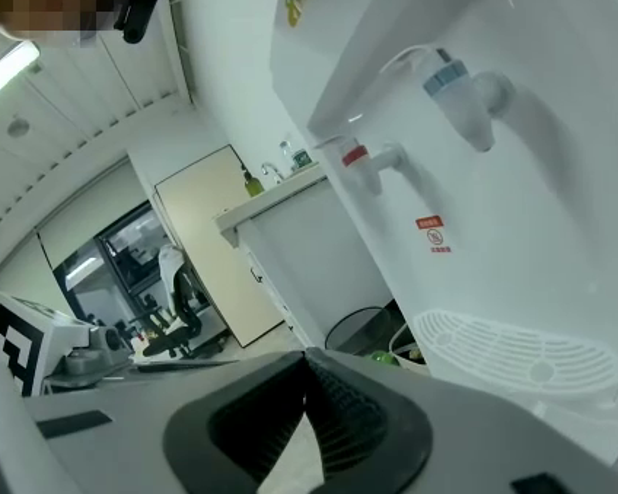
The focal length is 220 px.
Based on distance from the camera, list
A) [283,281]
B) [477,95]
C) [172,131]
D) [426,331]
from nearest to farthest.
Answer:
[477,95] < [426,331] < [283,281] < [172,131]

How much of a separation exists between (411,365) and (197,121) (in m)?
2.897

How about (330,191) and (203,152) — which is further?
(203,152)

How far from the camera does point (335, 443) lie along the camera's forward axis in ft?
0.238

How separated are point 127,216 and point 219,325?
5.781 feet

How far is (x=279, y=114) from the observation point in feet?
3.143

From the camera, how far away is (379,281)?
84.9 cm

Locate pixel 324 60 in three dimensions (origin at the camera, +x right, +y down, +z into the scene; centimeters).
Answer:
(1.4, -15.9, 15.3)

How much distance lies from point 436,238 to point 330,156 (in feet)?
0.504

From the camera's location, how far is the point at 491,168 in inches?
4.95

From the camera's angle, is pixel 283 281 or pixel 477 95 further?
pixel 283 281

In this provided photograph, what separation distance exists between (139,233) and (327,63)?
9.905ft

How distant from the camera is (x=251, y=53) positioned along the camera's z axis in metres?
0.814

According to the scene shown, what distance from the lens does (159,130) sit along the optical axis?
6.798 ft

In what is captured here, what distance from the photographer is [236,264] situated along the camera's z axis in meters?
1.866

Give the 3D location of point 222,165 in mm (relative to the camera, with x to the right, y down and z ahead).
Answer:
(-867, -814, 2031)

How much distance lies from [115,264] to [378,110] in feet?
10.475

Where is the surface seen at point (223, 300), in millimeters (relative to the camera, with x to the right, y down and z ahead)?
(-725, 464, 1785)

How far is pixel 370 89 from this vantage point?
17.5 centimetres

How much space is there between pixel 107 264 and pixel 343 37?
3202 mm

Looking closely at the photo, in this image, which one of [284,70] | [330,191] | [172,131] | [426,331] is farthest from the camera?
[172,131]

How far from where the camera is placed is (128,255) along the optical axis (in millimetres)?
2287
